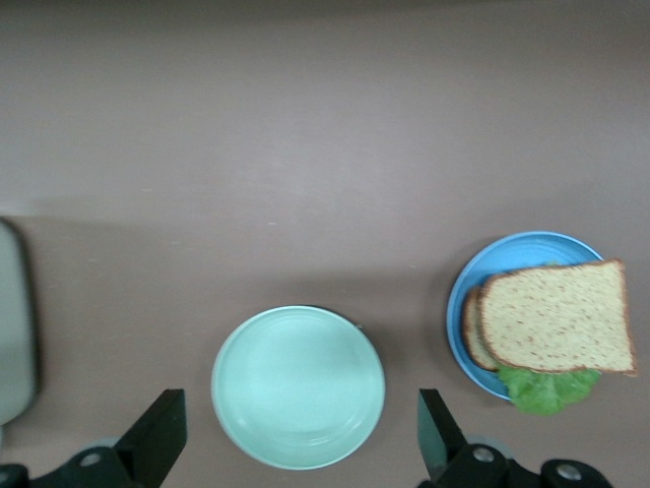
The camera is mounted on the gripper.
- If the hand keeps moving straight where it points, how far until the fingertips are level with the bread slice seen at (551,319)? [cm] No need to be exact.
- Approx. 24 cm.
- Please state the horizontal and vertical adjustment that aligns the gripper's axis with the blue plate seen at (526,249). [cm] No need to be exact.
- Right by 24 cm, then up by 4 cm.
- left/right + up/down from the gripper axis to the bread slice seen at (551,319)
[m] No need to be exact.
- Right by 0.24 m, then down by 0.03 m.
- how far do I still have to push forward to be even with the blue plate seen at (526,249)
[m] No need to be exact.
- Approx. 0.29 m.
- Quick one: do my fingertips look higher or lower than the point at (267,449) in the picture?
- Higher.
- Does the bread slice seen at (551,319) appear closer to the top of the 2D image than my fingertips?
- Yes.
